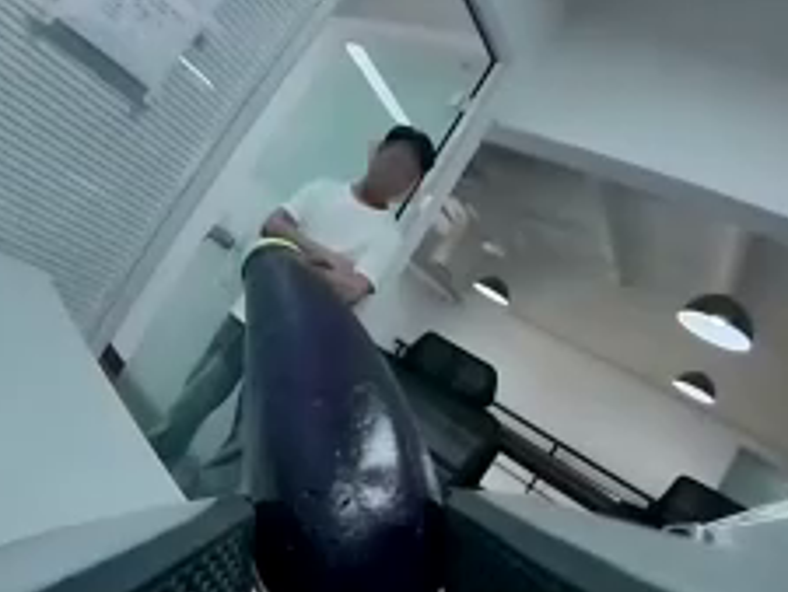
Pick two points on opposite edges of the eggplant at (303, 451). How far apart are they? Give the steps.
True span ≈ 3.8 cm
Endpoints: (241, 460), (419, 437)
Apparent span = √((419 − 241)² + (460 − 437)²) = 179 px
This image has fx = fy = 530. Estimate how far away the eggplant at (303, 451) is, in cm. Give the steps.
Depth = focal length × true span / apparent span = 530 × 3.8 / 179 = 11.3 cm
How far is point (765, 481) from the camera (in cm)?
576.8
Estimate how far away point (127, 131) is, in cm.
124.7
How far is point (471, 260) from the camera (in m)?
6.54
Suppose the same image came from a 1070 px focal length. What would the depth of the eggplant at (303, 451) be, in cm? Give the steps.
Depth = focal length × true span / apparent span = 1070 × 3.8 / 179 = 22.7 cm
